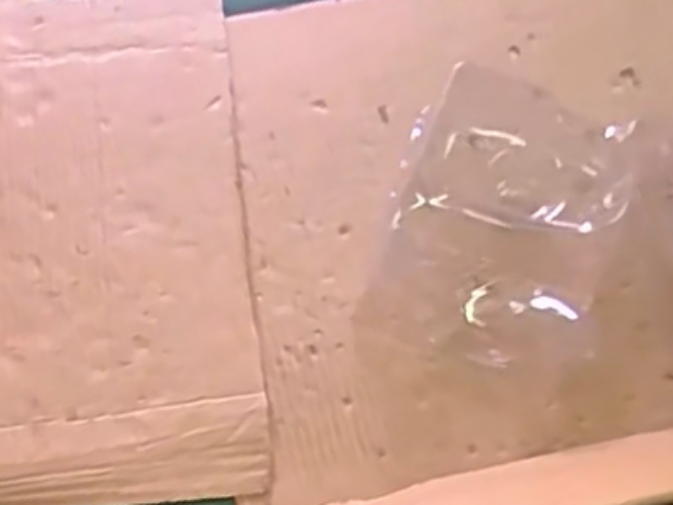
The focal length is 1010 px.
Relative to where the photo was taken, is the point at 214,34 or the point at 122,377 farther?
the point at 214,34

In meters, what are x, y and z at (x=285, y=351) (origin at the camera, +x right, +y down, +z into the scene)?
(-0.033, 0.062, 0.632)

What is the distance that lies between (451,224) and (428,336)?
7.3cm

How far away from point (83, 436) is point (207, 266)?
0.444 feet

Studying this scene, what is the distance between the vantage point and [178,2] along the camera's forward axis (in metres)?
0.709

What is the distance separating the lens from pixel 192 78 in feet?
2.254

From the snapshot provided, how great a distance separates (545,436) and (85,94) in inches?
14.61

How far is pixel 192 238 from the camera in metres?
0.654

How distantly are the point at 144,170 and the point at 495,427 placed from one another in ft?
0.904

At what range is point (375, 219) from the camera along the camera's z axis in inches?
26.21

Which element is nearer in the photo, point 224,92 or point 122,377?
point 122,377

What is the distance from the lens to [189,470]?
0.596 meters

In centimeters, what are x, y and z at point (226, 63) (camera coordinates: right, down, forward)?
(-7.7, -12.8, 69.5)

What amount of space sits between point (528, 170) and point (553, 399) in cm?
15.0

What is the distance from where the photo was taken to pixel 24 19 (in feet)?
2.281

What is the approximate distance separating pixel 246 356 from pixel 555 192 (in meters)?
0.229

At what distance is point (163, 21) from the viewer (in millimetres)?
704

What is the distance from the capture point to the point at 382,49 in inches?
28.17

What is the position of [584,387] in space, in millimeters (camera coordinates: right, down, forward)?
(147, 83, 639)

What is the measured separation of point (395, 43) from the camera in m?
0.717
